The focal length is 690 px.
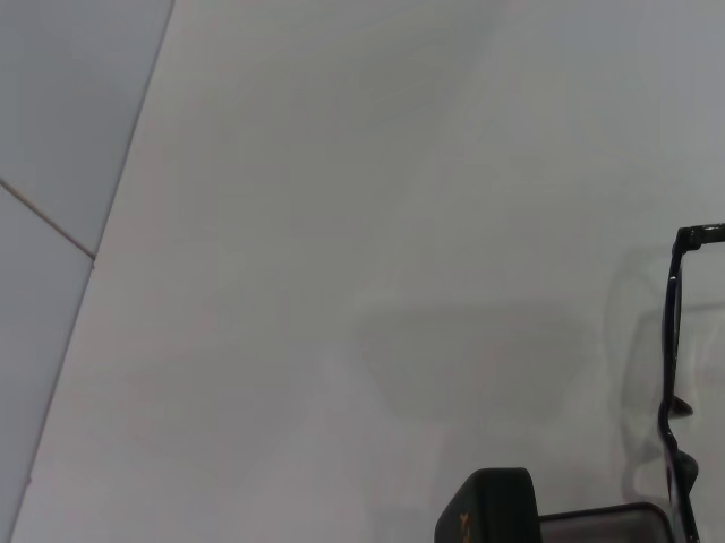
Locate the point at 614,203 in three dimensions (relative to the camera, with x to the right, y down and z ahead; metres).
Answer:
(0.124, -0.034, 0.333)

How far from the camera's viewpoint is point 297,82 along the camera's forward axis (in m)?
0.482

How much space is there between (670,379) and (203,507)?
216mm

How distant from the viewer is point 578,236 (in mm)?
331

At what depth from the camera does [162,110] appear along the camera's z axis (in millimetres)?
524

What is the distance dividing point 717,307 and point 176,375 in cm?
26.9

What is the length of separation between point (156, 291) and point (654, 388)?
11.13 inches

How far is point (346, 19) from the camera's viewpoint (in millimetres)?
499

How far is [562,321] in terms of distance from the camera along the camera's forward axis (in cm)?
31.1

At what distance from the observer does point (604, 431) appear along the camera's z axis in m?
0.279

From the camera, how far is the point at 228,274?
0.408 meters

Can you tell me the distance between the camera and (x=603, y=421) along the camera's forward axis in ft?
0.923

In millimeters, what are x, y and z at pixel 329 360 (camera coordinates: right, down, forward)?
(-13, 43, 348)

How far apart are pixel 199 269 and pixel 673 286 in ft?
0.853

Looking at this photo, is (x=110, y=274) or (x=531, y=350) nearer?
(x=531, y=350)

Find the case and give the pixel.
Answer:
[491,509]

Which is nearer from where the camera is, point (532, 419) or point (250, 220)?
point (532, 419)
